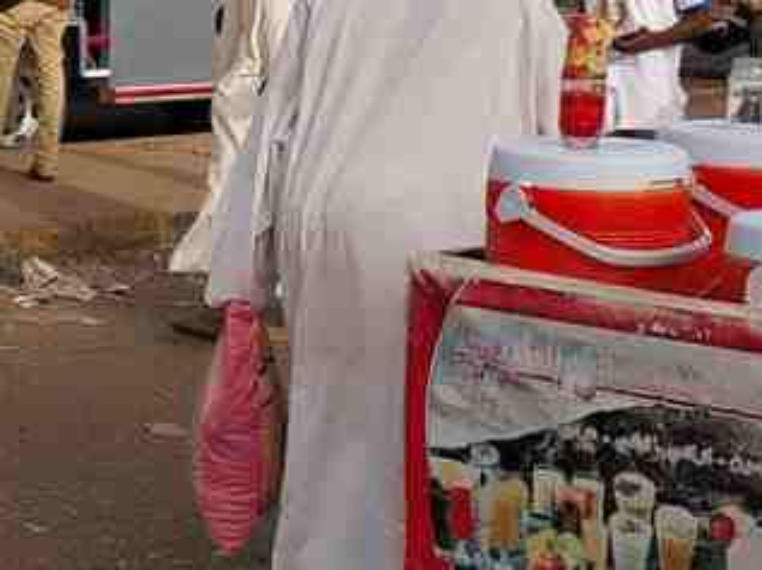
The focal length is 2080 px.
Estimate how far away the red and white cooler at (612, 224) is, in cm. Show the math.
Endpoints: (486, 212), (713, 234)
True size ≈ 33.3 cm
Size in pixels = √((713 − 486)² + (234 − 212)²) = 228 px
Distance = focal length × true size ÷ size in pixels = 2080 × 33.3 ÷ 228 = 303.8 cm
